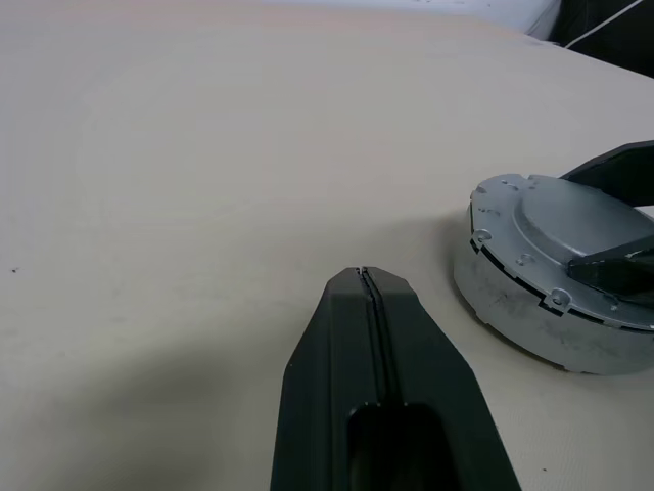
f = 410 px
Operator: Work out how far the spot at 611,372 is from the camera's viewpoint.
Robot: 5.5 in.
Operator: the depth at the spot at 539,348?
Robot: 5.7 in.
Operator: Estimate depth: the spot at 344,255.
Robot: 7.0 in.
Operator: Is the distance from the camera to the spot at 27,400 greater than the distance to the spot at 198,313?
Robot: No.
Operator: What is the distance between the camera and the spot at 235,280?
Robot: 6.1 in.
Operator: How far away does the spot at 587,180 sit from the point where this was shot?
Robot: 6.9 in.
Operator: Determine the distance from the spot at 539,348 to the spot at 587,180.
Robot: 3.3 in.
